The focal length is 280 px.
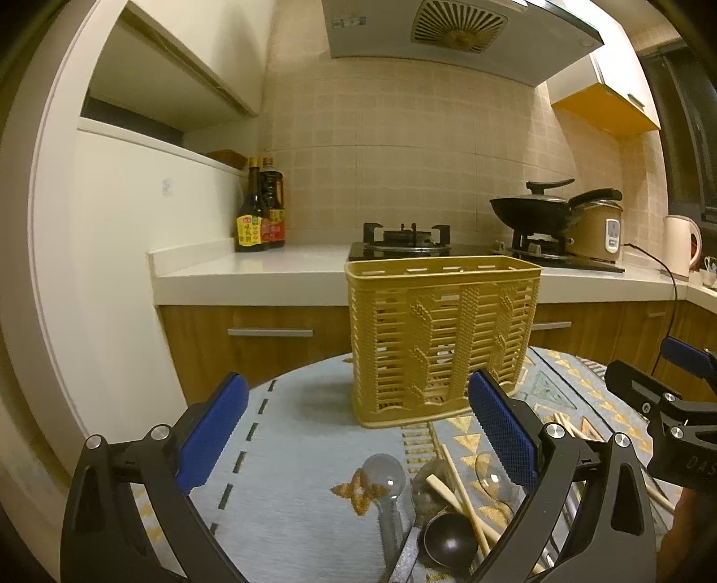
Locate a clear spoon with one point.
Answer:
(384, 480)

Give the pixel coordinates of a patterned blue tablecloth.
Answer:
[291, 449]

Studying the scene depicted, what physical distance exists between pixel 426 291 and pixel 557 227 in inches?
25.51

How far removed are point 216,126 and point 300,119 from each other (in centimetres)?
33.2

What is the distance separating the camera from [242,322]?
407 millimetres

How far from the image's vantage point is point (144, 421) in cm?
32.0

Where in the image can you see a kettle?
(681, 245)

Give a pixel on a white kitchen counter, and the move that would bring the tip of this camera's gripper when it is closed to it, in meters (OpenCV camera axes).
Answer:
(250, 274), offset (-0.157, -0.069, 0.249)

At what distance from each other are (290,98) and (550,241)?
1.00 metres

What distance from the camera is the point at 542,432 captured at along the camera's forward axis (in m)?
0.06

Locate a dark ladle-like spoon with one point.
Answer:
(450, 541)

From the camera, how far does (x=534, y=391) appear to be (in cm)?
25.9

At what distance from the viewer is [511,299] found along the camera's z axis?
0.716ft

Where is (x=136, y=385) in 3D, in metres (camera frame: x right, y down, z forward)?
(-0.358, 0.141, 0.321)

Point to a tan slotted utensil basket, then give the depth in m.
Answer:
[441, 337], 0.216 m

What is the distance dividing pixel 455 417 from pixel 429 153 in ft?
2.94

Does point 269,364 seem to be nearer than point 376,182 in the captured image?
Yes

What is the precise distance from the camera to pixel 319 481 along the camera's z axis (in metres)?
0.18

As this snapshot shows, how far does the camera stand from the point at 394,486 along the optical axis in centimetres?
17.1

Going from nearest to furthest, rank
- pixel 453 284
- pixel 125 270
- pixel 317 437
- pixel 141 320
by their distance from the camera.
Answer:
pixel 453 284 < pixel 317 437 < pixel 125 270 < pixel 141 320

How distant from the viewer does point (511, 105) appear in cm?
79.1

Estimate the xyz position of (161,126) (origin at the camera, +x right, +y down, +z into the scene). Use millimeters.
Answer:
(-700, -608, 650)

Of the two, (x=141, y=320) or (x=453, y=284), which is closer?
(x=453, y=284)
